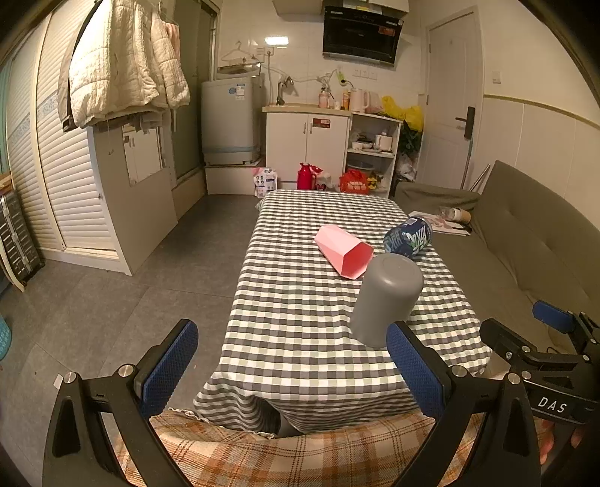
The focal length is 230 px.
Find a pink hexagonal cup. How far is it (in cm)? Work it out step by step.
Position in the image: (348, 254)
Opposite edges: (332, 265), (351, 234)
Size in the image = √((351 − 332)² + (265 − 234)²) = 36 px
Actual size ≈ 5.7 cm
Distance from the camera = focal length × actual size ÷ size in the image = 230 × 5.7 ÷ 36 = 36.4 cm
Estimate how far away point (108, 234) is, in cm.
96.4
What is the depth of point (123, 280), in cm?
103.4
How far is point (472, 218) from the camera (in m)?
1.03
